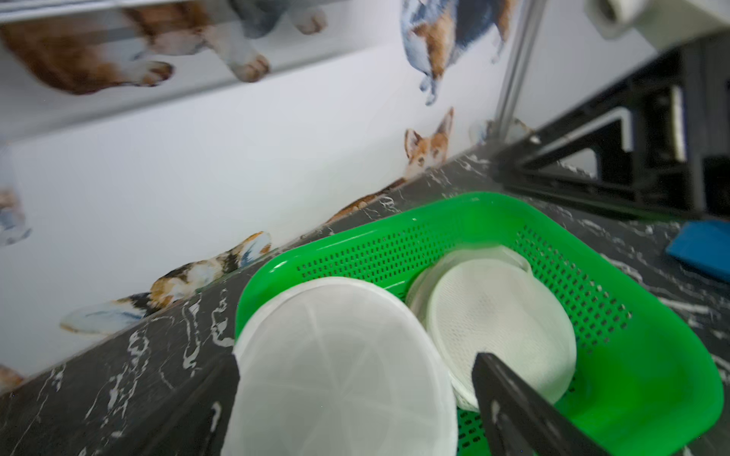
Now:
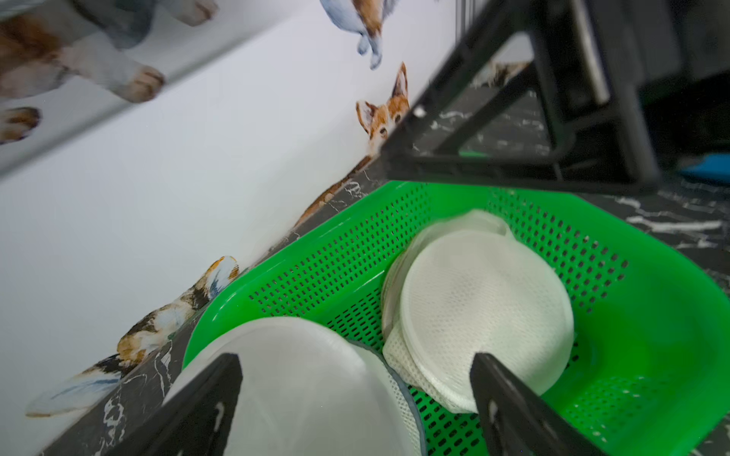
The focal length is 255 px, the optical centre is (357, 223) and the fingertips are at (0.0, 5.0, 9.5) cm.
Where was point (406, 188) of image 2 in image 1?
[445, 212]
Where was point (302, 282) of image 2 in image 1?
[336, 270]
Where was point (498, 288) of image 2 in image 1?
[516, 313]
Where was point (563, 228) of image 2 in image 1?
[580, 276]
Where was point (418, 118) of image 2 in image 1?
[533, 143]
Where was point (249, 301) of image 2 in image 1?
[296, 271]
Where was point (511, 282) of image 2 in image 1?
[528, 311]
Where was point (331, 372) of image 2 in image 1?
[392, 329]
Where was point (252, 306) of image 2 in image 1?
[297, 277]
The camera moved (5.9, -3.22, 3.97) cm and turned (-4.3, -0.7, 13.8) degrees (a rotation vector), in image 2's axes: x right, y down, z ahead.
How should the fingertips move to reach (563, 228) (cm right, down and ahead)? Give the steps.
Match in image 1: (580, 276)
Lens distortion: small, but non-square pixels can throw off triangulation
Estimated depth ~ 24.4 cm
Right of the camera = (x - centre x) * depth / focal length = (563 - 357) * 24.4 / 255 = 19.7 cm
Down from the camera = (y - centre y) * depth / focal length = (228 - 223) * 24.4 / 255 = 0.5 cm
From the fingertips = (right, down, depth) - fingertips = (19.7, 0.5, 24.4) - (0.0, 5.0, 9.5) = (19.7, -4.5, 14.9) cm
Between the fingers? no
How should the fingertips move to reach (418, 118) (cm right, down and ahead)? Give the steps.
Match in image 1: (533, 143)
Lens distortion: small
Corrected for the turn = (533, 143) rotated by (4.3, 0.7, -13.8) degrees = (516, 79)
Disparity in x = 516 - 418 = 98 px
Pixels from centre = 516 - 357 = 159 px
Depth = (focal length * move right - pixels from centre * move ahead) / disparity = (255 * 5.9 - 159 * 3.97) / 98 = (1504.5 - 631.23) / 98 = 873.27 / 98 = 8.9 cm
Right of the camera ~ 2.1 cm
Down from the camera ~ -3.4 cm
From the fingertips = (right, down, depth) - fingertips = (2.1, -3.4, 8.9) - (0.0, 5.0, 9.5) = (2.1, -8.4, -0.6) cm
Between the fingers? no
